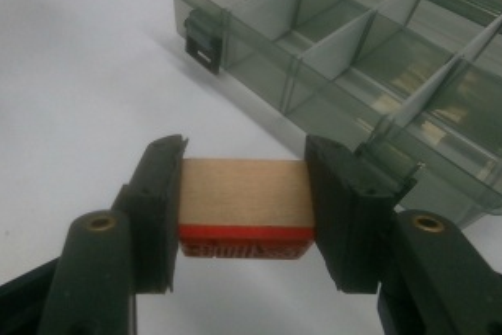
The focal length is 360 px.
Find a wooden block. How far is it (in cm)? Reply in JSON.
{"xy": [244, 209], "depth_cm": 8.1}
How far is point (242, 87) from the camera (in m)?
0.214
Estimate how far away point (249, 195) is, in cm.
8.3
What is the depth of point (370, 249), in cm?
6.6
